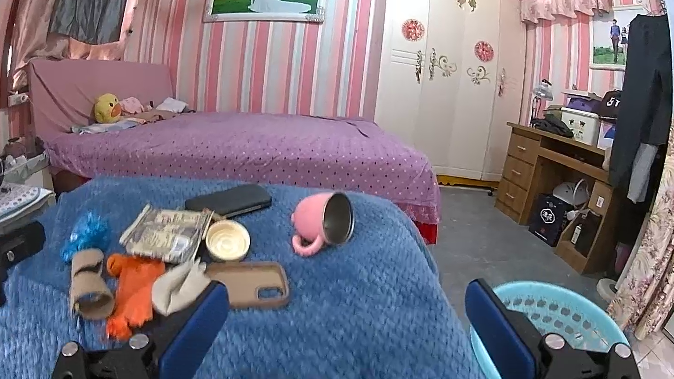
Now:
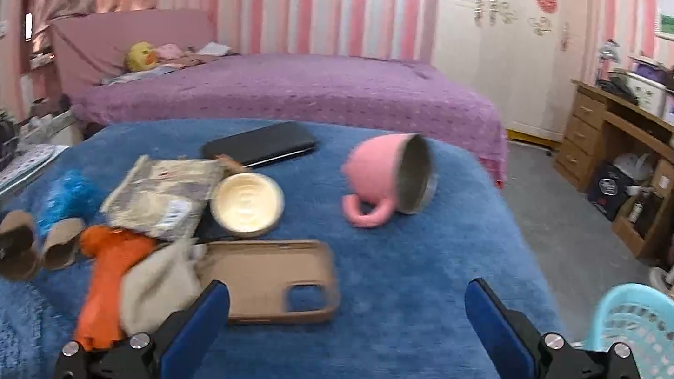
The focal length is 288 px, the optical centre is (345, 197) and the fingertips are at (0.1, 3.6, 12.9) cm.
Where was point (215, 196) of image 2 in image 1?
[205, 236]
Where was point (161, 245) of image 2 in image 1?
[171, 266]
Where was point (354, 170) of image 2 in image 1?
[297, 219]
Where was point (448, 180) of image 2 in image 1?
[368, 222]
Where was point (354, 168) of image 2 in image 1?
[298, 217]
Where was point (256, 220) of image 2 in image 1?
[234, 252]
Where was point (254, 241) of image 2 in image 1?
[233, 264]
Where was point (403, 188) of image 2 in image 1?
[329, 229]
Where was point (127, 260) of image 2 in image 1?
[147, 276]
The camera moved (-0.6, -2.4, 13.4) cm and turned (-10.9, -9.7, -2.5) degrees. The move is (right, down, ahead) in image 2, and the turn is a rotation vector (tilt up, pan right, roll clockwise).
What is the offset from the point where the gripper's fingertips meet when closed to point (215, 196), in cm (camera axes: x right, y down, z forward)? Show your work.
In image 1: (205, 236)
Lens distortion: too large to triangulate
Depth: about 23.9 cm
Right of the camera: about -11.7 cm
Down from the camera: about -0.1 cm
Offset = (right, down, depth) - fingertips = (-11.7, -0.1, 23.9) - (0.1, 3.6, 12.9) = (-11.8, -3.7, 11.0) cm
Between the fingers? no
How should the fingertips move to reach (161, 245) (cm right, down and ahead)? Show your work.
In image 1: (171, 266)
Lens distortion: too large to triangulate
Depth: about 20.8 cm
Right of the camera: about -15.8 cm
Down from the camera: about 4.2 cm
Offset = (right, down, depth) - fingertips = (-15.8, 4.2, 20.8) - (0.1, 3.6, 12.9) = (-15.9, 0.6, 7.9) cm
Between the fingers? no
